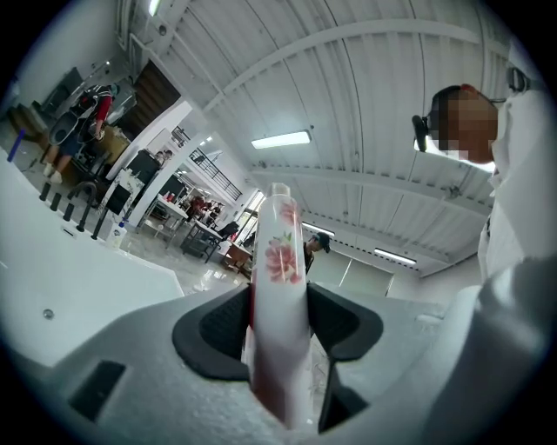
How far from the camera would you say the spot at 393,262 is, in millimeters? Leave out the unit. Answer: 3913
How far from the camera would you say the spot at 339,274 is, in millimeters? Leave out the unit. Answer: 4684
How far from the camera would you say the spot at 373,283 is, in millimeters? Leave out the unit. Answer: 4016
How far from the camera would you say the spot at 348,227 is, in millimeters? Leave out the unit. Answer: 3535
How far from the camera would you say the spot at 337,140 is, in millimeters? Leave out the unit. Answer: 1678
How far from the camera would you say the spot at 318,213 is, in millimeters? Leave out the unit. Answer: 4063
